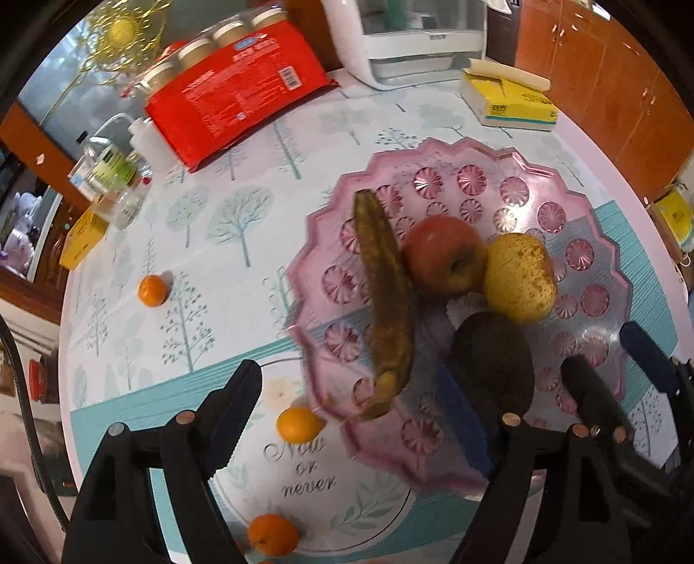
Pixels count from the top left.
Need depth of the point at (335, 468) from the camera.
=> 19.0 centimeters
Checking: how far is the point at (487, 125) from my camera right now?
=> 28.6 centimeters
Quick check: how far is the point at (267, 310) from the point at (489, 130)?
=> 37.6 centimeters
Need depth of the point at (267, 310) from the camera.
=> 25.1 centimeters
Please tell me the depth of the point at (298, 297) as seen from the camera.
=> 17.3 centimeters
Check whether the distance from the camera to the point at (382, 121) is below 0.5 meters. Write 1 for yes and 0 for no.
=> 1
